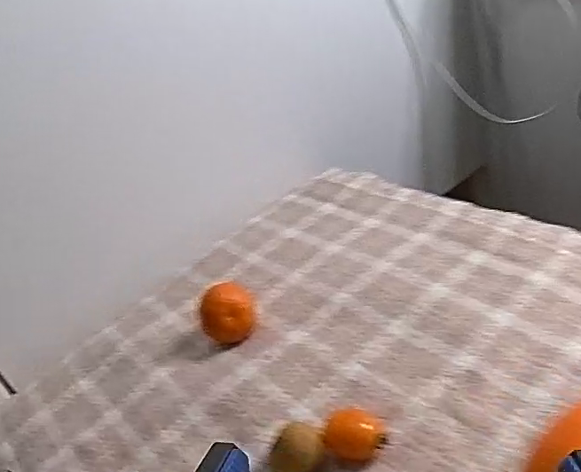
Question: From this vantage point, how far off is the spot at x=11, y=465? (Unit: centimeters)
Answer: Roughly 30.8 centimeters.

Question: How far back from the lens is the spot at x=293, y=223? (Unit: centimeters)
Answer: That's 44.9 centimeters.

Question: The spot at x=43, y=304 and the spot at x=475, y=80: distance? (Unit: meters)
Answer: Estimated: 0.553 meters.

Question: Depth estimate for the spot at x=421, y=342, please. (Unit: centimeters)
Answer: Roughly 29.3 centimeters.

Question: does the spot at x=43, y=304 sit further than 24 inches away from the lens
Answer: no

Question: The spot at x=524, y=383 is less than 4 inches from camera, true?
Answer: no

